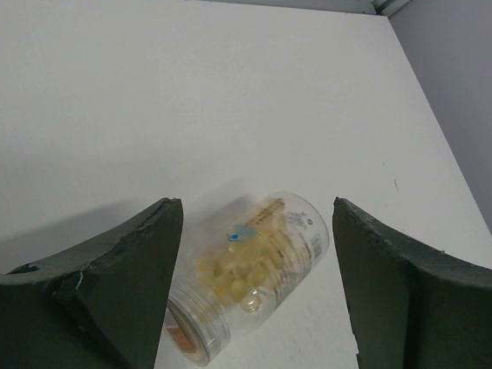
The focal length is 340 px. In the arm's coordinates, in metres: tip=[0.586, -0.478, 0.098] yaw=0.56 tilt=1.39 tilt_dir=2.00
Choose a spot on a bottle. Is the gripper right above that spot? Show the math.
Bottle: at (241, 277)
Spot straight below the gripper: (189, 236)
Offset right in the picture ≈ 0.012 m
Offset up in the picture ≈ -0.025 m
Picture right, in the arm's axes = (cos(yaw), sin(yaw)) = (cos(0.56), sin(0.56)) = (0.847, 0.531)
Picture up, in the arm's axes = (-sin(yaw), cos(yaw)) = (-0.531, 0.847)
Move = offset right * picture right + offset up * picture up = 0.012 * (0.847, 0.531) + (-0.025) * (-0.531, 0.847) = (0.023, -0.015) m
Goal = tip + move = (0.586, -0.478) + (0.023, -0.015) = (0.609, -0.493) m
Distance to move = sqrt(0.023^2 + (-0.015)^2) = 0.027 m
Lined up (within 0.02 m)? 0.027 >= 0.02, so no
